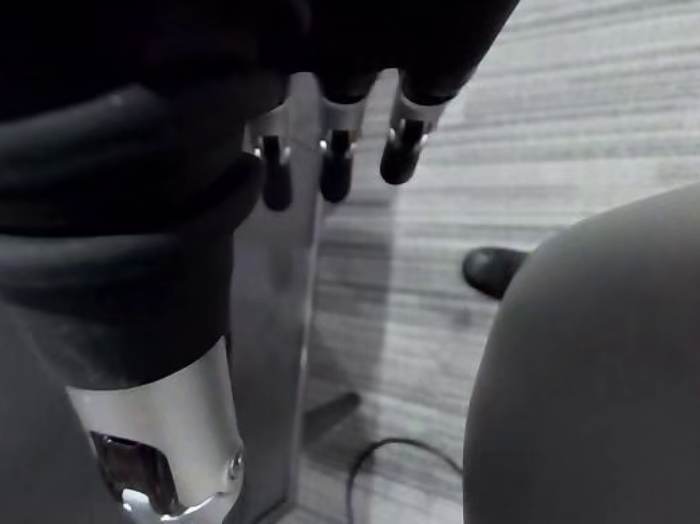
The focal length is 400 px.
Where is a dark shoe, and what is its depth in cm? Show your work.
Location: (490, 269)
Edge pixels: (478, 290), (500, 247)
Size in the image = √((500 - 478)² + (290 - 247)²) = 48 px
Actual size ≈ 6.6 cm
Depth = focal length · actual size / size in the image = 400 · 6.6 / 48 = 55.0 cm
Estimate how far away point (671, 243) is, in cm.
14.6
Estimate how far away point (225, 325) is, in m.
0.084
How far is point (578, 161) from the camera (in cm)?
52.4
